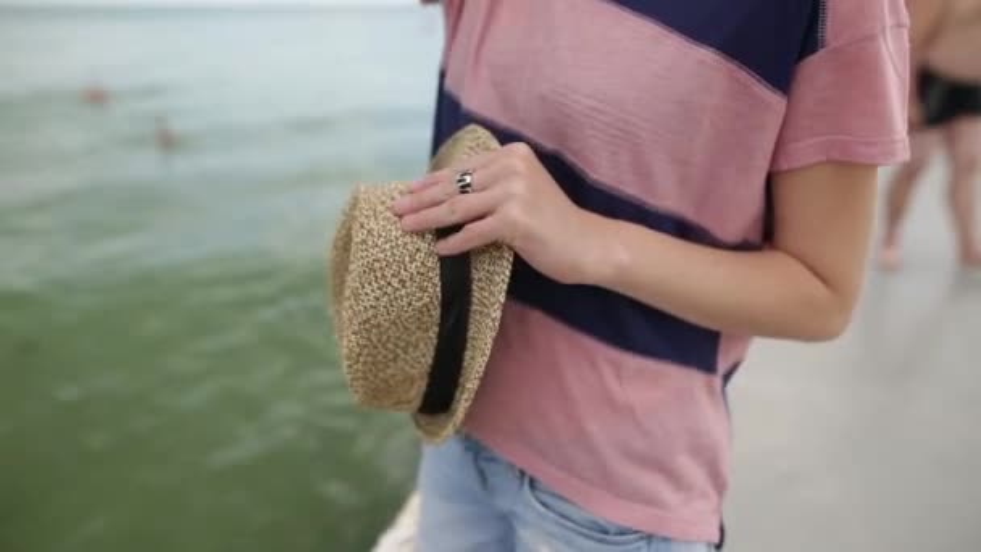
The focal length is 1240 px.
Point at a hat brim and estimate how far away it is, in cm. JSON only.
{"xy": [480, 296], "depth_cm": 105.3}
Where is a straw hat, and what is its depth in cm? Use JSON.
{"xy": [415, 304], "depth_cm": 104.8}
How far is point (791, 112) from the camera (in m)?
0.99
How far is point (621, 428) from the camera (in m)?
1.09
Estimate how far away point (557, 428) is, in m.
1.11
